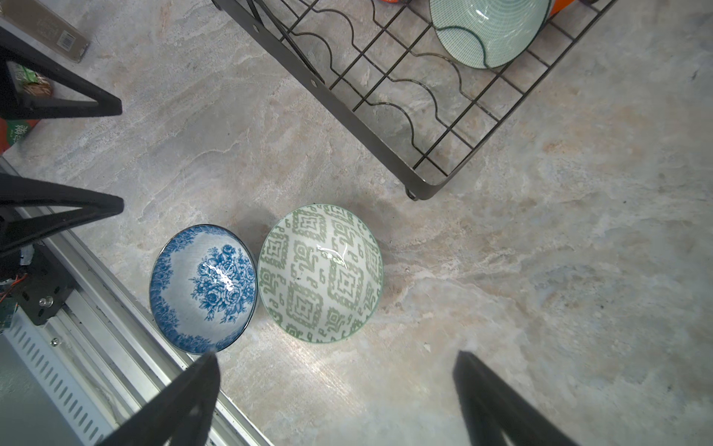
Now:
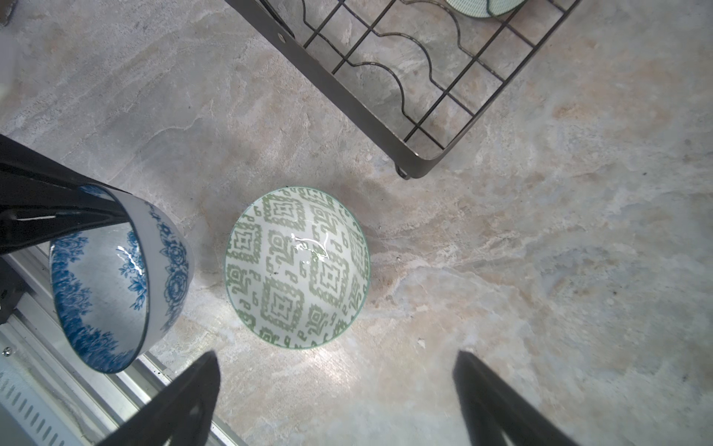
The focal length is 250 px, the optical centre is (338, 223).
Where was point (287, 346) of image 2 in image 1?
[310, 340]
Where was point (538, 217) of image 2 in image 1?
[531, 237]
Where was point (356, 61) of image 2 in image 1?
[373, 101]
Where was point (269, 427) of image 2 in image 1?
[286, 421]
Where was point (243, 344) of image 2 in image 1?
[266, 342]
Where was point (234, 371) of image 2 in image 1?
[256, 367]
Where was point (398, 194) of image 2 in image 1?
[407, 213]
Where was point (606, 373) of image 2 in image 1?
[597, 381]
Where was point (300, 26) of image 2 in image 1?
[326, 71]
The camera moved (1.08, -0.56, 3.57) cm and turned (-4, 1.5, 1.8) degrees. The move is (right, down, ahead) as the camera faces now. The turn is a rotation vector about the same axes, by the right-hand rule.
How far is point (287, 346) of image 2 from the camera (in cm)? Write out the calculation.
Same point in image 1: (310, 340)
Lens distortion: small, but non-square pixels can throw off triangulation
Estimated depth: about 19.3 cm
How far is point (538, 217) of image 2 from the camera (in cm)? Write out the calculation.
Same point in image 1: (531, 237)
Lens distortion: small
With the camera's turn undone = (531, 237) rotated by (4, -1.5, -1.8) degrees = (521, 214)
Disparity in x = 521 - 538 = -17 px
Pixels from centre = 521 - 338 = 183 px
Depth = (focal length * move right - pixels from centre * move ahead) / disparity = (250 * 1.08 - 183 * 3.57) / (-17) = (270 - 653.31) / (-17) = -383.31 / (-17) = 22.5 cm
